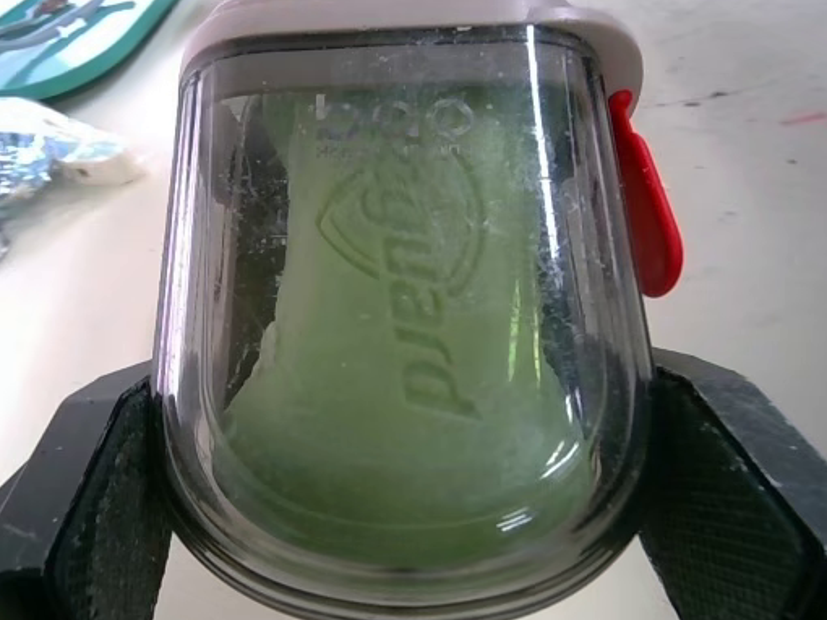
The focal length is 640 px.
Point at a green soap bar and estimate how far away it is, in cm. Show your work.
Location: (401, 434)
Endpoints: (392, 96), (405, 567)
Size in pixels = sqrt((405 - 392)**2 + (567 - 96)**2) = 471 px
Real size ~ 5.9 cm
Depth = focal length * real size / size in pixels = 640 * 5.9 / 471 = 8.0 cm
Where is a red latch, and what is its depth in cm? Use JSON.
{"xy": [654, 226], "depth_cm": 9.4}
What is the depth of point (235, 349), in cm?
8.0
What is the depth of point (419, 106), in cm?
8.5
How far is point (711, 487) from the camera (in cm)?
6.7
